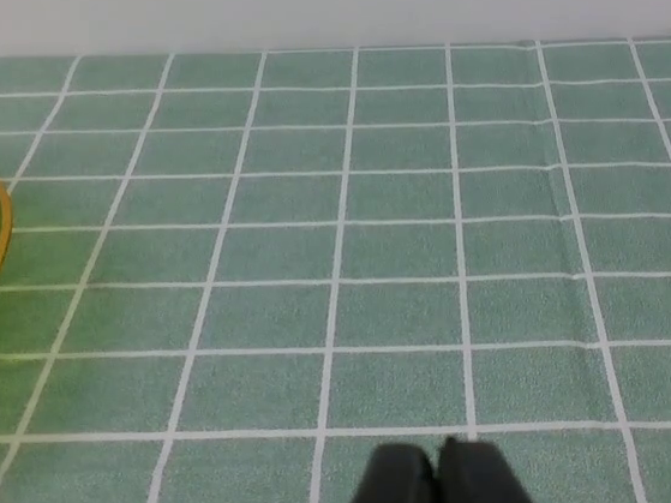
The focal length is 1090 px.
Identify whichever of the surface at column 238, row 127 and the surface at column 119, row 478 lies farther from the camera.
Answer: The surface at column 238, row 127.
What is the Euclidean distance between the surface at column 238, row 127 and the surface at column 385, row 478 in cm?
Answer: 47.1 centimetres.
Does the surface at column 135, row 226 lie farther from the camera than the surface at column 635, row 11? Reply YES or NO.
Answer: NO.
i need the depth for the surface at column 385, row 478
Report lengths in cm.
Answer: 10.4 centimetres.
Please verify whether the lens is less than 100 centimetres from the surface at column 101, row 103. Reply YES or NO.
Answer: YES.
